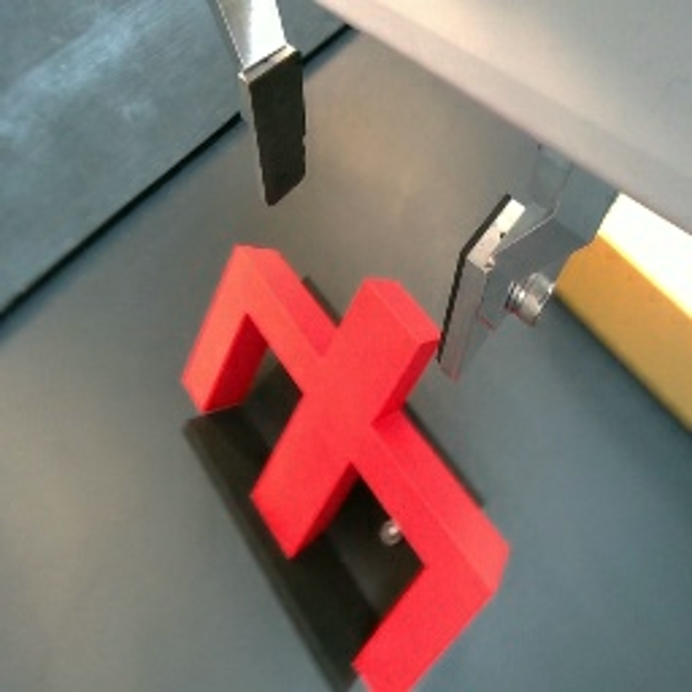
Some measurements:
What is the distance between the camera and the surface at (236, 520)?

About 7.7 inches.

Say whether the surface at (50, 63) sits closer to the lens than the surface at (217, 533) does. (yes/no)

No.

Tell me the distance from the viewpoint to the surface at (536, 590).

About 8.4 inches.

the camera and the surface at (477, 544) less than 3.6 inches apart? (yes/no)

No.

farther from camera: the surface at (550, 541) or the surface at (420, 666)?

The surface at (550, 541).

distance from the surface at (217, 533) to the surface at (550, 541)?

About 7.0 inches.

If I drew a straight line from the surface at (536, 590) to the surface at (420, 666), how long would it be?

About 3.3 inches.

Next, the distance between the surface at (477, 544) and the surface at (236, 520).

About 4.2 inches.

